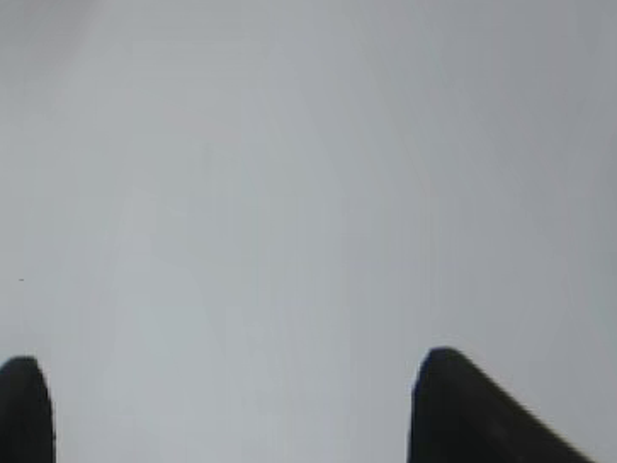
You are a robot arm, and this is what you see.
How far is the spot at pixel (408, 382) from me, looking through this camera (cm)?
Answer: 36.5 cm
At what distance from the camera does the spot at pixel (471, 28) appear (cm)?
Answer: 49.7 cm
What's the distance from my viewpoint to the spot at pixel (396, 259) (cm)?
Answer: 40.1 cm
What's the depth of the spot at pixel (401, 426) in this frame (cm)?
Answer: 35.3 cm
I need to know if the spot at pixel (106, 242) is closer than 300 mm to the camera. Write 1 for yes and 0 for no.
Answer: 0
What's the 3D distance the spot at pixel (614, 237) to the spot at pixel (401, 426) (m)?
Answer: 0.147 m
